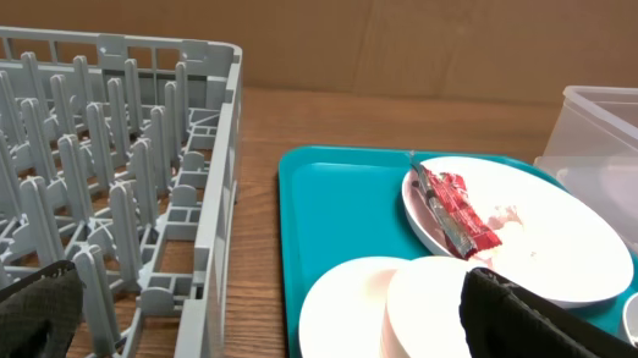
Along the tool's pointing axis, how far past the tip is the pink bowl located at (395, 301) (cm)? Digits only. Answer: 6.4
How much reach is still needed along the approach axis to get level with the rack located at (65, 142) (cm)? Digits only. Answer: 18.5
how far do I still have to push forward to be even with the teal tray located at (346, 191)
I need it in cm. Digits only. Answer: 27.1
sideways + vertical offset from gripper axis to the pink bowl located at (395, 301)
I need it in cm. Digits only. Use signs: + is right and down. Answer: [5.8, 7.7]
By how much, and which way, is the teal tray located at (346, 191) off to the side of the gripper (cm)? Digits only. Count right as positive. Answer: 7.4
Does the rack located at (65, 142) lie on the left-hand or right-hand side of the gripper? Answer: left
